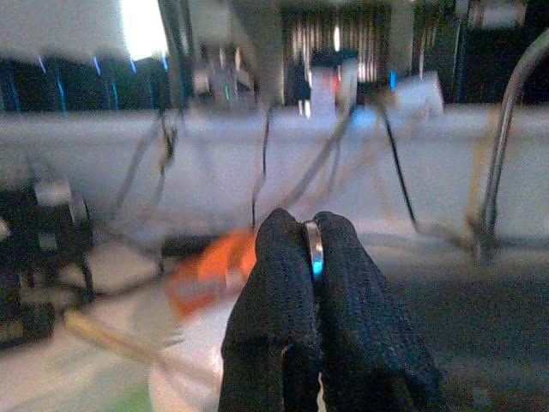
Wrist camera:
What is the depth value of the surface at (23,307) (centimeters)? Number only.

39.4

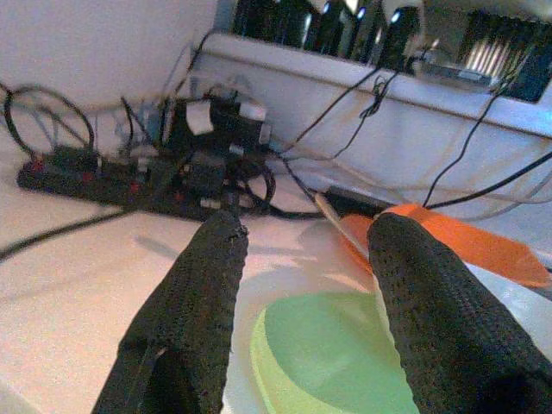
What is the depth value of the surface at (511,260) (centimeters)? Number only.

43.3

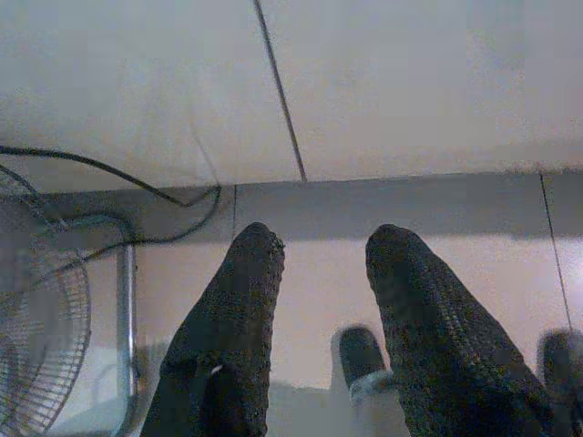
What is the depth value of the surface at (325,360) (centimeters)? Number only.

62.0

